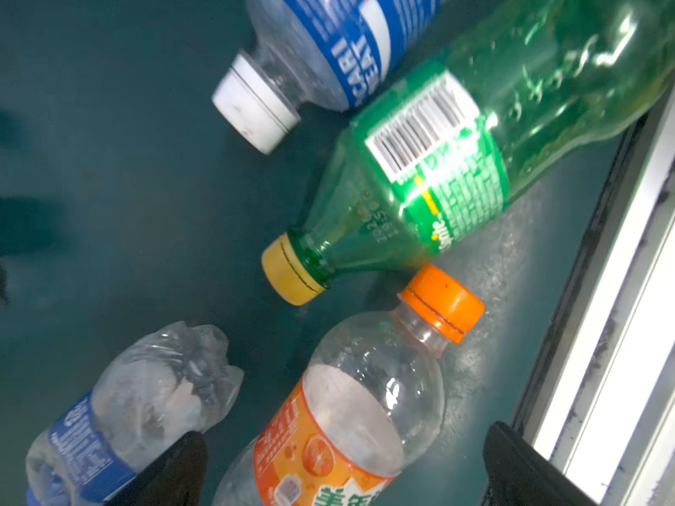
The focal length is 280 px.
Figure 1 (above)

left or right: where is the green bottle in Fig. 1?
right
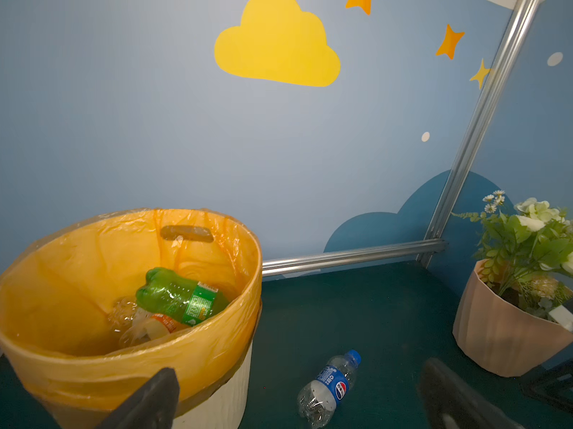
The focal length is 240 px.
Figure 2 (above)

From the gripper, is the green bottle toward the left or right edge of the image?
left
